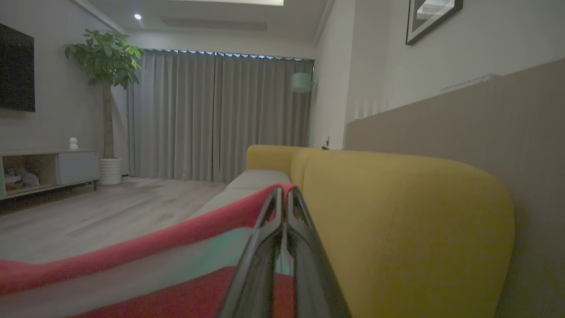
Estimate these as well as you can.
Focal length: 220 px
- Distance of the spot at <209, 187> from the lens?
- 3135 mm
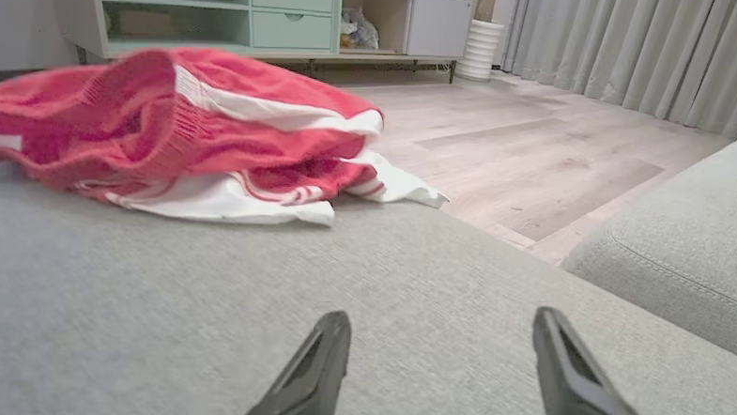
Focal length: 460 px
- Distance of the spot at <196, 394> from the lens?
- 168 mm
